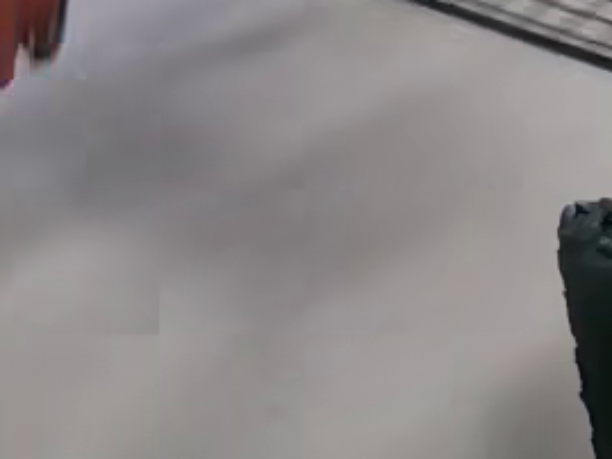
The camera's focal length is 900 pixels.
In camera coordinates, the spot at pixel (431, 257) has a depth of 21.8 centimeters.
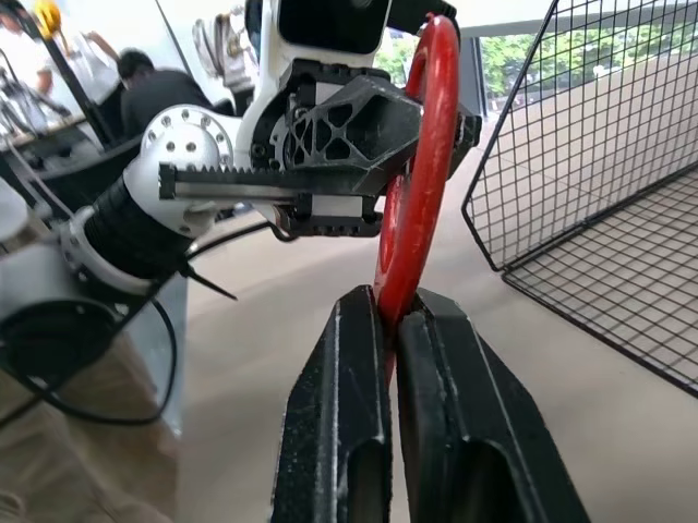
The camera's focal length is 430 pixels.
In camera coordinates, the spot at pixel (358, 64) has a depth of 17.6 centimeters.
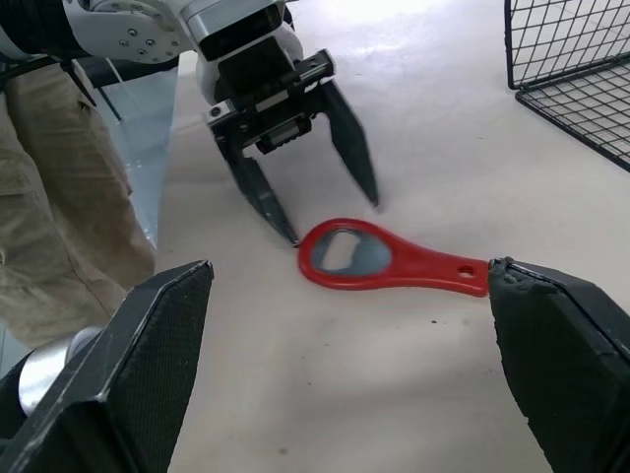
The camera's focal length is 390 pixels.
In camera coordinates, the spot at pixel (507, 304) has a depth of 8.7 centimeters.
